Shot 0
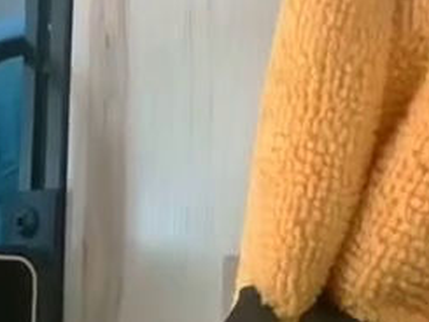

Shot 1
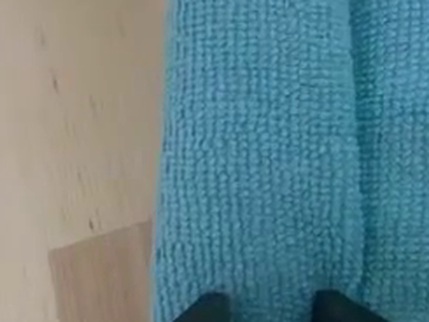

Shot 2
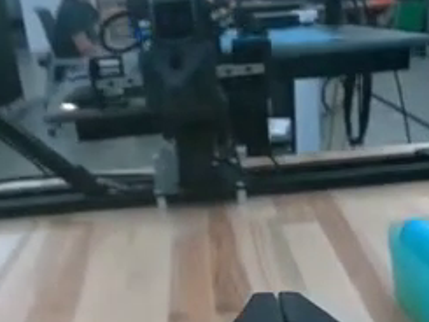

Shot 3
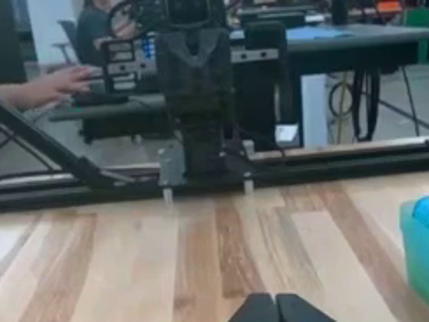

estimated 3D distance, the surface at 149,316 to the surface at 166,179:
31.9 centimeters
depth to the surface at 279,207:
69.0 centimeters
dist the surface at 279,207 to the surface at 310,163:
16.4 centimeters
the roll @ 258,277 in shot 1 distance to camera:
10.6 centimeters
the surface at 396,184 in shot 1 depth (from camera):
11.2 centimeters
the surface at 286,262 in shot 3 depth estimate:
53.1 centimeters
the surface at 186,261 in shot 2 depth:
60.0 centimeters
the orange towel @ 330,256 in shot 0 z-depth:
9.5 centimeters
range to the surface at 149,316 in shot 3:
45.6 centimeters
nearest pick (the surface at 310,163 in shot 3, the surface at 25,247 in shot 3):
the surface at 25,247 in shot 3
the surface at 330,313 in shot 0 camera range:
9.3 centimeters
